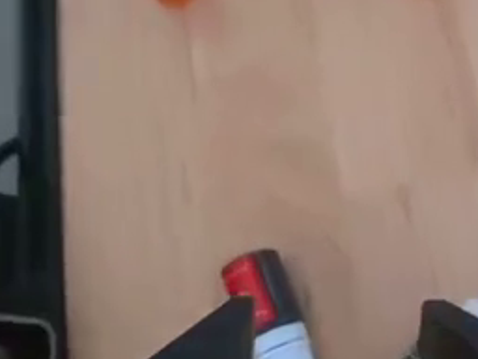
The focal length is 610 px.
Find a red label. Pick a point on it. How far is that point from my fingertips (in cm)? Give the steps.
Where the fingertips would meet: at (351, 319), depth ≈ 10.9 cm
Red label: at (241, 272), depth ≈ 17.5 cm
Forward = object depth - fingertip depth = 17.5 - 10.9 = 6.6 cm
Right of the fingertips ≈ -2.5 cm
Down from the fingertips ≈ -0.2 cm
Straight-line distance = √(forward² + right² + down²) = √(6.6² + (-2.5)² + (-0.2)²) = 7.1 cm
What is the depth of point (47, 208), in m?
0.225
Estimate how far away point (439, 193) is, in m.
0.180
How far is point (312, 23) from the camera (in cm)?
20.7
